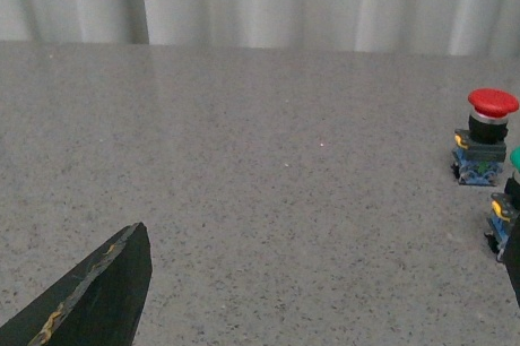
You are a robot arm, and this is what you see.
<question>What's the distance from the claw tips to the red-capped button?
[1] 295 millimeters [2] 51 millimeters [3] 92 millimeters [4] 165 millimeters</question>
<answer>[1] 295 millimeters</answer>
